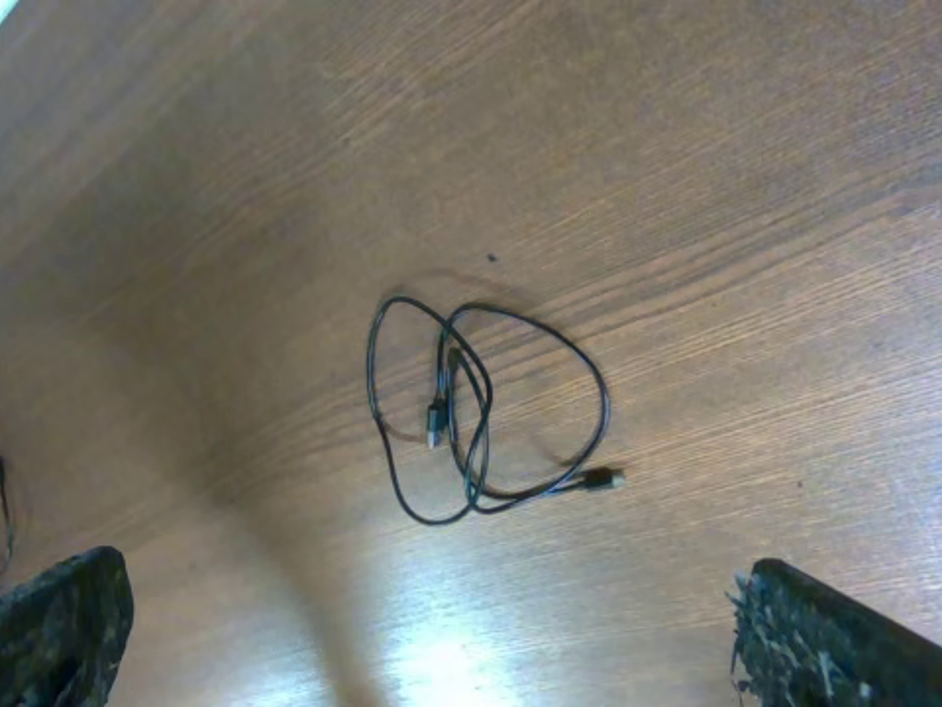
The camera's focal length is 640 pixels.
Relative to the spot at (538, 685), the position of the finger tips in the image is higher.
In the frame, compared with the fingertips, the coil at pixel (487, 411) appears higher.
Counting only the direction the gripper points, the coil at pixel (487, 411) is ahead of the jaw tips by 273 mm.
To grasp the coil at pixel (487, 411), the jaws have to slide right.
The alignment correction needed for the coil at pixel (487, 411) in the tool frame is 26 mm right and 126 mm down.
